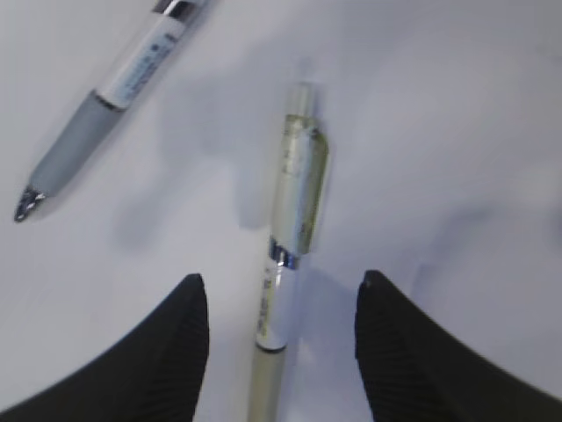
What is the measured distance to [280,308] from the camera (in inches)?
6.26

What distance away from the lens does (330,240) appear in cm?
16.2

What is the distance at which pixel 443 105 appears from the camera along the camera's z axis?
149 millimetres

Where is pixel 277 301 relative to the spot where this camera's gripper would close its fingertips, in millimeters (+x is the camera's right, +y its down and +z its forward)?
(-1, 14, 37)

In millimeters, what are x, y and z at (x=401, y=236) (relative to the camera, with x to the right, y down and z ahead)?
(44, 16, 160)

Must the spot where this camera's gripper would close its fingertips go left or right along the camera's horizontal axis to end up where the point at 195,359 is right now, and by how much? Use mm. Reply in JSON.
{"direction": "left", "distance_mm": 20}

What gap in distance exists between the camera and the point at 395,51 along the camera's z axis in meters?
0.146

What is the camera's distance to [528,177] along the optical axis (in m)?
0.153

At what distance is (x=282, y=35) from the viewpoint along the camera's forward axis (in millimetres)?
147

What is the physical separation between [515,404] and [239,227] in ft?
0.373

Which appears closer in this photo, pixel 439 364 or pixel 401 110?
pixel 439 364

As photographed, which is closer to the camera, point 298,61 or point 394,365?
point 394,365

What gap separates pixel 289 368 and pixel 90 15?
150 millimetres

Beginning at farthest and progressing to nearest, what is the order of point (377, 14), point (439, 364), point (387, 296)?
point (377, 14) → point (387, 296) → point (439, 364)

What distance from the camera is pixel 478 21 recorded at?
0.143 meters

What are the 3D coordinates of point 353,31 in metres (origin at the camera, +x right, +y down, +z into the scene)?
(0.024, -0.055, 0.145)

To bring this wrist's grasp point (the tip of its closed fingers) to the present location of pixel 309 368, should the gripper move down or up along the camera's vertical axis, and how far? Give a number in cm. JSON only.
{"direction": "down", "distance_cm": 4.4}

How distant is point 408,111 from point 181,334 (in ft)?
0.345

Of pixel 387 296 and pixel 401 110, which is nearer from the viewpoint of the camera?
pixel 387 296

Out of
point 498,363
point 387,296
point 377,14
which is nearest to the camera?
point 387,296

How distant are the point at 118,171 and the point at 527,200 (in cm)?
14.9

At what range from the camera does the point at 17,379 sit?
182mm

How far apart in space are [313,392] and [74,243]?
0.112 metres

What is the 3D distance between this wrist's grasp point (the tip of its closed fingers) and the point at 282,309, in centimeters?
4.2

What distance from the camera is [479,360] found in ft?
0.249

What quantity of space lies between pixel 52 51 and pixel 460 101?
14.3cm

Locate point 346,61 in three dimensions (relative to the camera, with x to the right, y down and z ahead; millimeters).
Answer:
(22, -45, 148)
